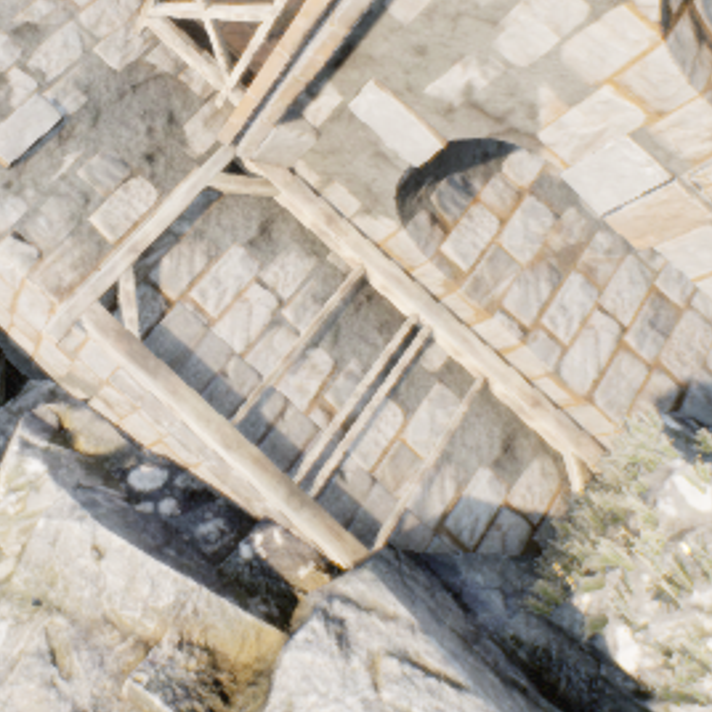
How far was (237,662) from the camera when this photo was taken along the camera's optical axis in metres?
6.99

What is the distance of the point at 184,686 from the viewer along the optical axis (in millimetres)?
6644

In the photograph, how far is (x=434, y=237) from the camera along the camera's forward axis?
26.4ft

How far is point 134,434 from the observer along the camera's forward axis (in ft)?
27.5

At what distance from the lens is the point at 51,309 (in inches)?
275

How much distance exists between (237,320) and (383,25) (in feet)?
9.42

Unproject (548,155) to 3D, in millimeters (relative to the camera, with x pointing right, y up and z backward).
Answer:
(1283, 1444, -6287)

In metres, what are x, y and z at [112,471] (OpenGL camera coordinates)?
(-2.41, -1.12, -8.20)

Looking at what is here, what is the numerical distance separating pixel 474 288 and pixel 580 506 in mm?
2066

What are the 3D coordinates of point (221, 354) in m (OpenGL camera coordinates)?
(-1.22, 0.03, -7.44)

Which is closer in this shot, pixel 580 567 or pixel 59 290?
pixel 59 290

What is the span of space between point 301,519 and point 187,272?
231cm

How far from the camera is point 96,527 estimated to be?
703cm

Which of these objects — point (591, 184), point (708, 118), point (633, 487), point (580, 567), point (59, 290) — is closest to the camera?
point (708, 118)

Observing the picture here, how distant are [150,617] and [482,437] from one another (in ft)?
11.2

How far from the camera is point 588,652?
7.68m

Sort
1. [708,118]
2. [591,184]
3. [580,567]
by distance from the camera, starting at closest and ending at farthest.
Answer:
[708,118]
[591,184]
[580,567]

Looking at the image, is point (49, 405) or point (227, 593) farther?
point (49, 405)

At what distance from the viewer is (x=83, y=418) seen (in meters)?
8.47

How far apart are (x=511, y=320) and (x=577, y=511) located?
1.68 metres

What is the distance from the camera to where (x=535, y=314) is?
27.4 ft

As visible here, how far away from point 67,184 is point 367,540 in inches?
159

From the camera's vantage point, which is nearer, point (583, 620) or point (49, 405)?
point (583, 620)
